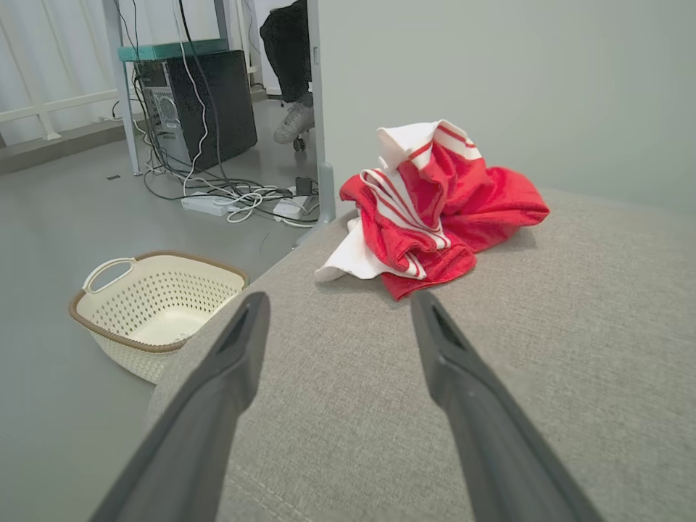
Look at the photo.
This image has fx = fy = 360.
checking depth order, pixel (96, 129) or pixel (563, 296) nearer the camera?
[A] pixel (563, 296)
[B] pixel (96, 129)
Answer: [A]
I'm trying to figure out if pixel (673, 262) or pixel (684, 81) is closer to the camera. Which?
[A] pixel (673, 262)
[B] pixel (684, 81)
Answer: [A]
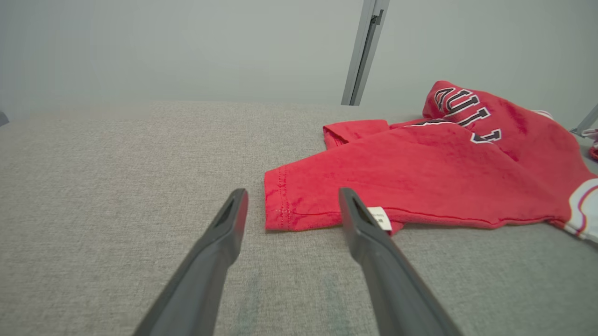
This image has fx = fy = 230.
checking depth order, pixel (124, 29) or pixel (439, 197) nearer the camera?
[A] pixel (439, 197)
[B] pixel (124, 29)
Answer: [A]
I'm trying to figure out if pixel (116, 283) or pixel (311, 193) is closer to the camera. Which?
[A] pixel (116, 283)
[B] pixel (311, 193)
Answer: [A]
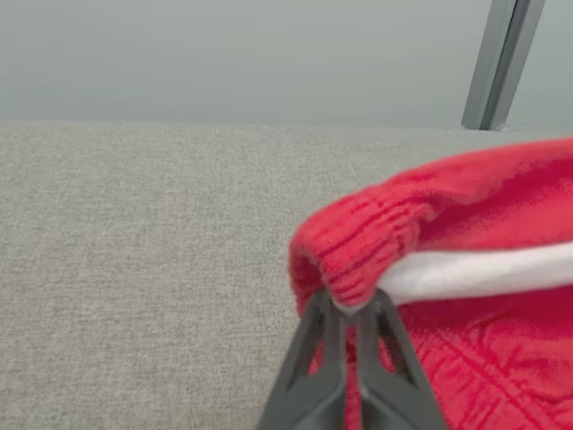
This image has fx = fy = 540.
checking depth order, pixel (43, 33) or pixel (131, 182) nearer the camera?
[A] pixel (131, 182)
[B] pixel (43, 33)
Answer: [A]
I'm trying to figure out if pixel (277, 216) or pixel (30, 150) is closer to the camera. Which?
[A] pixel (30, 150)
[B] pixel (277, 216)
Answer: [B]
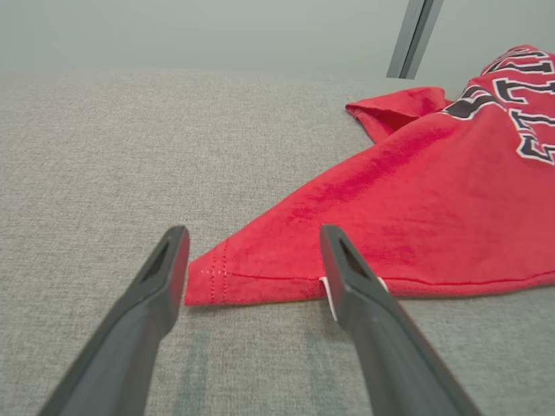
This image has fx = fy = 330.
checking depth order, pixel (275, 326) or pixel (166, 146) nearer the camera?
[A] pixel (166, 146)
[B] pixel (275, 326)
Answer: [B]
I'm trying to figure out if pixel (98, 181) or pixel (271, 328) is closer to the camera. Which?
[A] pixel (271, 328)
[B] pixel (98, 181)
Answer: [A]
